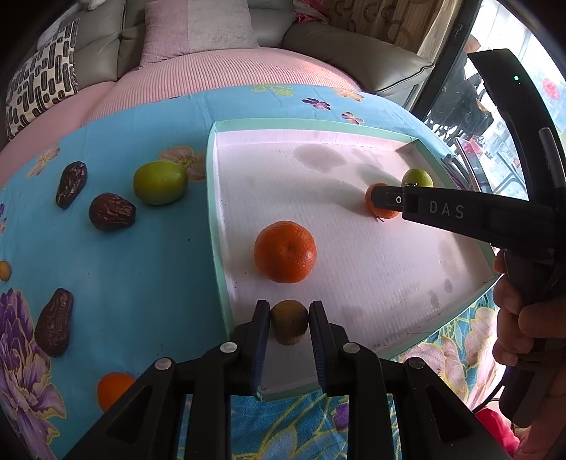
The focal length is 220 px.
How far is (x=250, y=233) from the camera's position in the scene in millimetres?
162

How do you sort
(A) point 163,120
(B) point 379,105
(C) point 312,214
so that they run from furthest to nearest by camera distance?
1. (B) point 379,105
2. (A) point 163,120
3. (C) point 312,214

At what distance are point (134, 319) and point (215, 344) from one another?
0.200 ft

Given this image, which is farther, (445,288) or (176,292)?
(445,288)

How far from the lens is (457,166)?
11.85 inches

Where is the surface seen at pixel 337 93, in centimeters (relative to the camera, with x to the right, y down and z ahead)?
(10.4, -32.2, 35.5)

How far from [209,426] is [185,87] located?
1.606ft

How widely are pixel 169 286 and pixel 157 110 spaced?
28.4cm

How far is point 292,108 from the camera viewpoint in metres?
0.28

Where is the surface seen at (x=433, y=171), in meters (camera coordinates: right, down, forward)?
(0.213, -0.113, 0.248)

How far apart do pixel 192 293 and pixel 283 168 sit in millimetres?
142

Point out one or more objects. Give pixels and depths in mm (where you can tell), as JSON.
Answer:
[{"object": "green fruit", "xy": [160, 182], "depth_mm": 147}, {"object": "white tray", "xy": [211, 198], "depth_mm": 139}, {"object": "small orange", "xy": [113, 389]}, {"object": "small brown-green fruit", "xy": [289, 327], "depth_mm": 110}]

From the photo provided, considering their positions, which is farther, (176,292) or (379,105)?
(379,105)

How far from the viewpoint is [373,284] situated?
16.0cm

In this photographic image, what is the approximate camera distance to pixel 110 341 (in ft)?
0.34

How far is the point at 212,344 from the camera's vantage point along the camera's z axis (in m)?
0.12

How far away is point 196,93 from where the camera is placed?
274 millimetres

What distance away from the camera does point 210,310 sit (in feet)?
0.43
